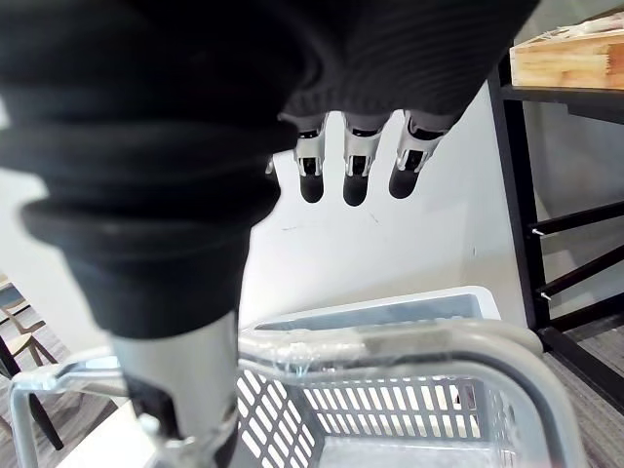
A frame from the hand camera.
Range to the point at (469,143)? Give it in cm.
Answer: Approx. 52.2 centimetres.
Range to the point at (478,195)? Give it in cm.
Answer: Approx. 55.2 centimetres.
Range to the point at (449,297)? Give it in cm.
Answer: Approx. 30.6 centimetres.
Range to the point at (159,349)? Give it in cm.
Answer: Approx. 6.2 centimetres.
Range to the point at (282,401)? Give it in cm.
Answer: Approx. 34.2 centimetres.
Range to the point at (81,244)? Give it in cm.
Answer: Approx. 5.4 centimetres.
